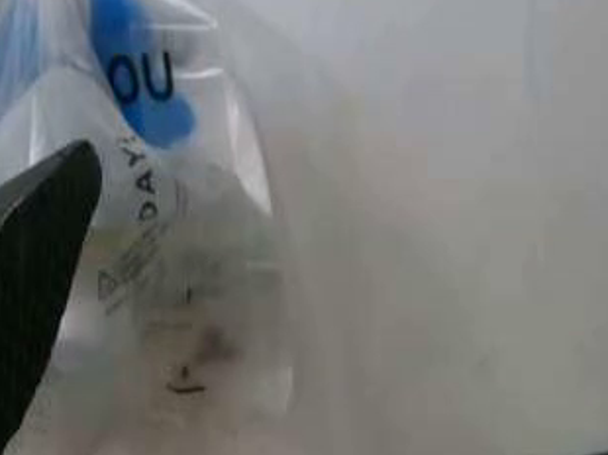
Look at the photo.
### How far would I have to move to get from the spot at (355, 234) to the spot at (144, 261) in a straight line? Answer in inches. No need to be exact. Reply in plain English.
As the crow flies, the spot at (355, 234) to the spot at (144, 261) is 7 in.

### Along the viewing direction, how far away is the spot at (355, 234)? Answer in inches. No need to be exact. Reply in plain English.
The estimated depth of the spot at (355, 234) from the camera is 23 in.

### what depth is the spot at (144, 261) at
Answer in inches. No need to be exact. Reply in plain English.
Measured from the camera, the spot at (144, 261) is 21 in away.

